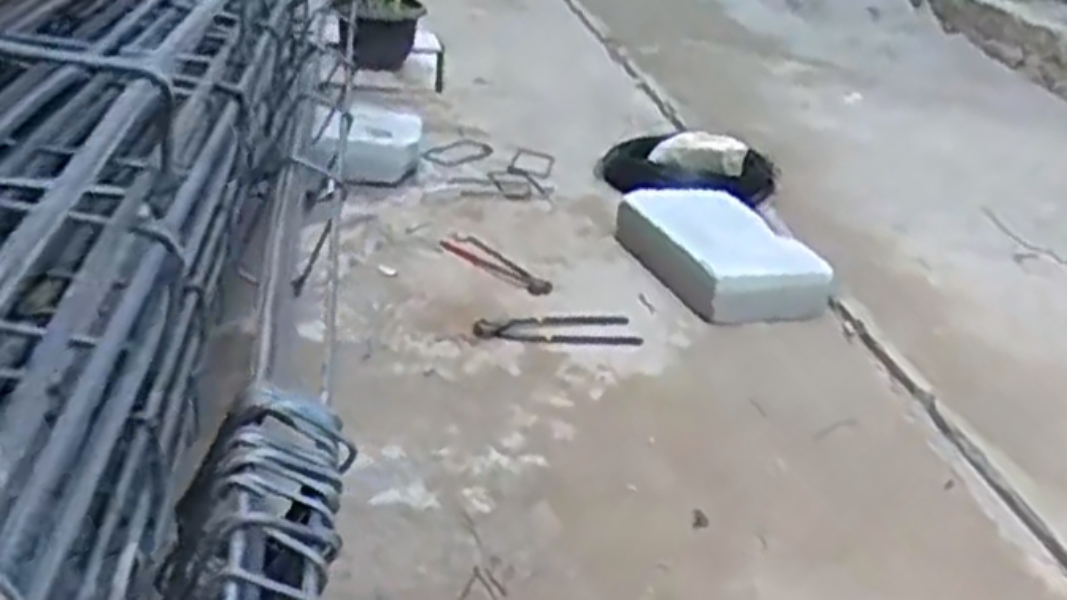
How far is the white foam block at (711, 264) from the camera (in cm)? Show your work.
Edge pixels: (625, 194), (809, 319)
True span: about 32.4 cm
Span in pixels = sqrt((809 - 625)^2 + (319 - 194)^2) = 222 px
Focal length: about 1090 px
Distance = focal length * true span / span in pixels = 1090 * 32.4 / 222 = 159.1 cm
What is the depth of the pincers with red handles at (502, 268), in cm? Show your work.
Edge pixels: (447, 235), (551, 291)
True span: about 16.9 cm
Span in pixels = sqrt((551 - 447)^2 + (291 - 235)^2) = 118 px
Distance = focal length * true span / span in pixels = 1090 * 16.9 / 118 = 156.1 cm
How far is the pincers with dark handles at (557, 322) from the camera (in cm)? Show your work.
Edge pixels: (472, 334), (642, 338)
True span: about 21.7 cm
Span in pixels = sqrt((642 - 472)^2 + (338 - 334)^2) = 170 px
Distance = focal length * true span / span in pixels = 1090 * 21.7 / 170 = 139.1 cm
